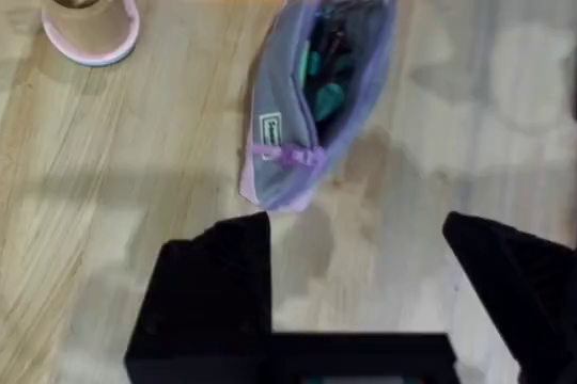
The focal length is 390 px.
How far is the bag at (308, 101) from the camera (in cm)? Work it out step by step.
True size ≈ 10.6 cm
Edge pixels: (252, 91), (370, 112)
Size in the image = √((370 - 252)² + (112 - 91)²) = 120 px
Depth = focal length · true size / size in the image = 390 · 10.6 / 120 = 34.5 cm
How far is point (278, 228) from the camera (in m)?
0.39
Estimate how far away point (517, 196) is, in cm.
46.1
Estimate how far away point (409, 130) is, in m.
0.43
